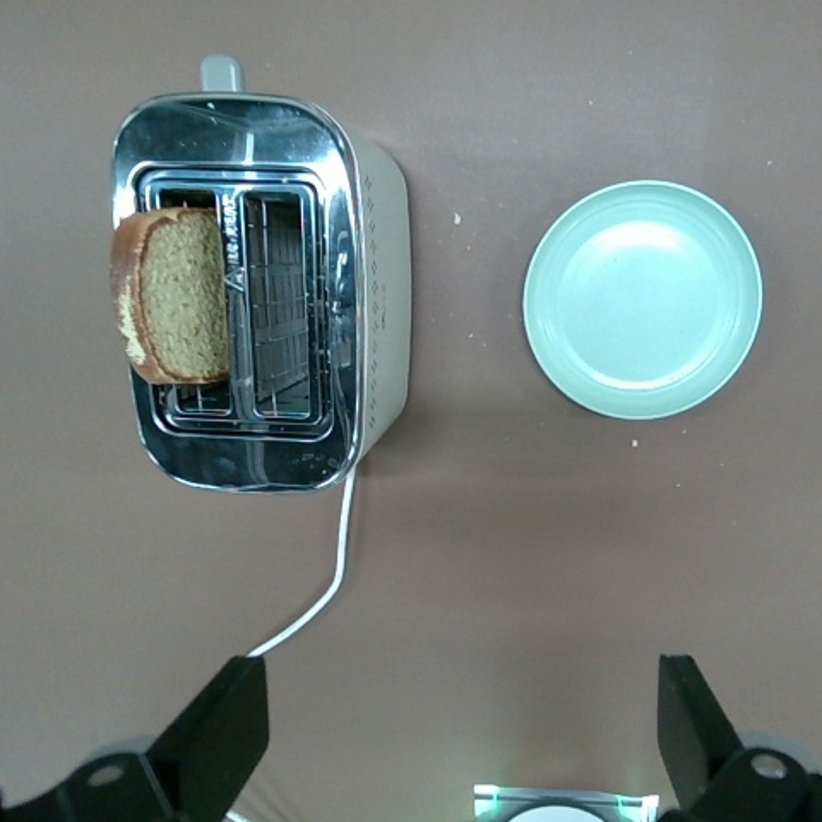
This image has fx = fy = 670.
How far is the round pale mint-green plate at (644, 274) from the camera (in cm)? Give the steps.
True size ≈ 19.8 cm
Edge pixels: (524, 300), (761, 300)
Size in pixels = 761 − 524 = 237 px
Depth = focal length × true size ÷ size in pixels = 670 × 19.8 ÷ 237 = 56.0 cm
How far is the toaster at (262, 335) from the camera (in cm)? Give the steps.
True size ≈ 24.3 cm
Edge pixels: (262, 95), (262, 490)
Size in pixels = 490 − 95 = 395 px
Depth = focal length × true size ÷ size in pixels = 670 × 24.3 ÷ 395 = 41.2 cm
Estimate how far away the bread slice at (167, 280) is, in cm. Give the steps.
True size ≈ 10.0 cm
Edge pixels: (163, 210), (175, 383)
Size in pixels = √((175 − 163)² + (383 − 210)²) = 173 px
Depth = focal length × true size ÷ size in pixels = 670 × 10.0 ÷ 173 = 38.7 cm
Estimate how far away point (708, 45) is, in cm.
52.8
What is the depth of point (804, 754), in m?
0.68
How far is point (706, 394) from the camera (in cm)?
57.4
